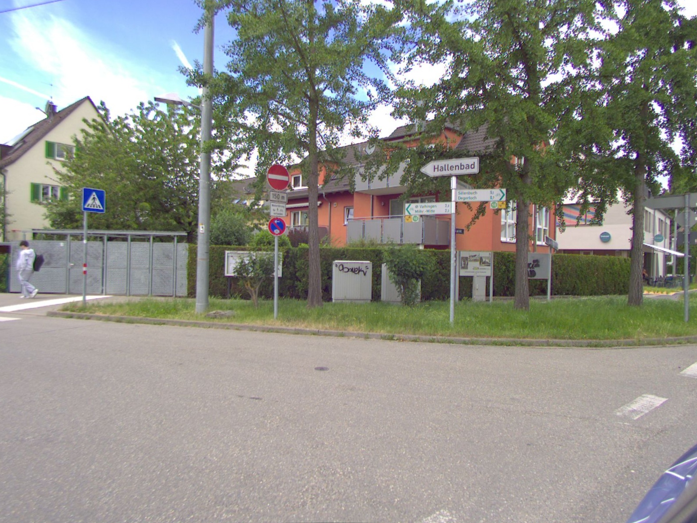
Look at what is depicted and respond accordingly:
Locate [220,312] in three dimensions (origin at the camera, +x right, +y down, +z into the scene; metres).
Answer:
(-2.97, 1.14, 9.96)

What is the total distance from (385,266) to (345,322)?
432cm

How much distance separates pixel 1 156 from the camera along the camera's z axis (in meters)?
30.0

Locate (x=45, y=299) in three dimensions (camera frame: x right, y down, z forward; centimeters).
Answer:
(-976, 116, 1361)

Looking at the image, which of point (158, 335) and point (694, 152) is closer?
point (158, 335)

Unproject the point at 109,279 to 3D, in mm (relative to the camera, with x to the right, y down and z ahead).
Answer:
(-8431, 621, 14938)

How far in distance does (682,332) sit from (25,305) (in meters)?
16.7

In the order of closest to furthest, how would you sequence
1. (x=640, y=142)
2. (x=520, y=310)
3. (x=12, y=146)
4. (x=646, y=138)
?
(x=520, y=310), (x=640, y=142), (x=646, y=138), (x=12, y=146)

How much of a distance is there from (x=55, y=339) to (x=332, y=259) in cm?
909

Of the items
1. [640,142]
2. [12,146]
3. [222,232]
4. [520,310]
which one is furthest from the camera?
[12,146]

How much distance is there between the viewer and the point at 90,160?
60.6ft

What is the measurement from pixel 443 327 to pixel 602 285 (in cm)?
1478

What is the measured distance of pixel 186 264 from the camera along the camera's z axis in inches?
587

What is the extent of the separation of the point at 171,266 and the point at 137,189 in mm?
6303

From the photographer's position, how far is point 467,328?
8704mm

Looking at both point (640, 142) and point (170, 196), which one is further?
point (170, 196)

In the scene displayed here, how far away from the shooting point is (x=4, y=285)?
15342mm

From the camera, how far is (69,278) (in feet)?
48.9

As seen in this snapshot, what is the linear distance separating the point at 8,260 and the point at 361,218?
51.3 feet

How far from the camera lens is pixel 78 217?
647 inches

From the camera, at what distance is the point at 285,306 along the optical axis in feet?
35.6

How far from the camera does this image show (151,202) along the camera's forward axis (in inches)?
797

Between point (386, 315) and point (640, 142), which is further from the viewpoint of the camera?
point (640, 142)
